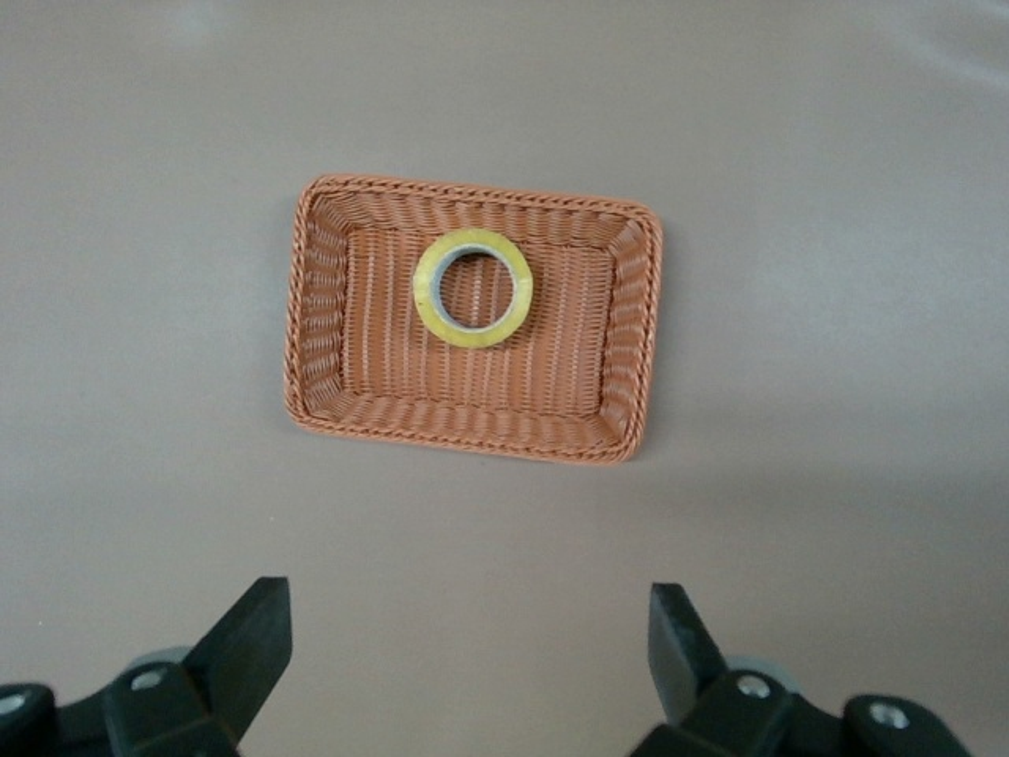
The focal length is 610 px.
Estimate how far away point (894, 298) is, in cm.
61.1
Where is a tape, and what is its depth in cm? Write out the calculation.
Pixel: (461, 243)
Opposite edges: (413, 288), (532, 288)
Apparent size = 532 − 413 = 119 px
Actual size ≈ 11.2 cm
Depth = focal length × actual size / apparent size = 610 × 11.2 / 119 = 57.4 cm
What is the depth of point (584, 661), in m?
0.646
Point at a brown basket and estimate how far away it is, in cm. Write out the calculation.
Pixel: (558, 393)
Opposite edges: (289, 301), (653, 336)
Apparent size = √((653 − 289)² + (336 − 301)²) = 366 px
Actual size ≈ 34.5 cm
Depth = focal length × actual size / apparent size = 610 × 34.5 / 366 = 57.5 cm
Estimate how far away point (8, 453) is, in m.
0.669
